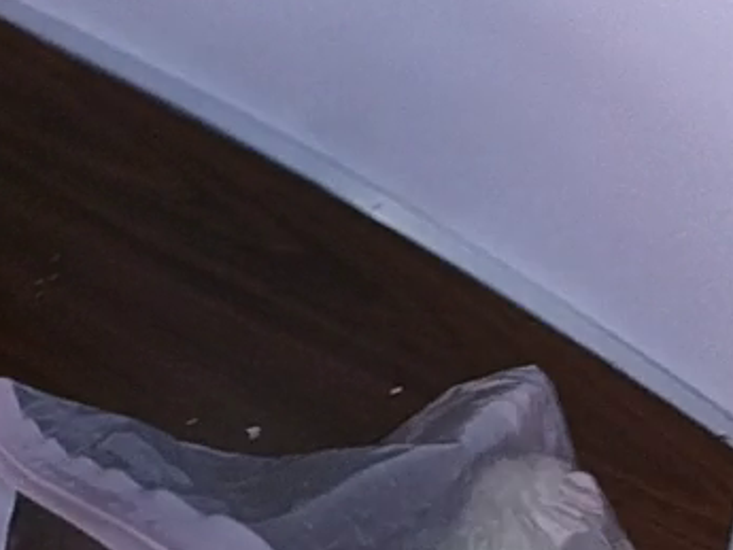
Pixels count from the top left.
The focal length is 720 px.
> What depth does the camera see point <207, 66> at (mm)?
458 mm or so.
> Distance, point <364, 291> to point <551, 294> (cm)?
My estimate is 14.3 cm.
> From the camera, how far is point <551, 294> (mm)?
About 487 mm from the camera.
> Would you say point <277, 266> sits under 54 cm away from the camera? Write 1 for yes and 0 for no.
1
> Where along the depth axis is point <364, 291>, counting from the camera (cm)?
It's 42.4 cm away.
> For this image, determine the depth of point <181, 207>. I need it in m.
0.410 m or so.
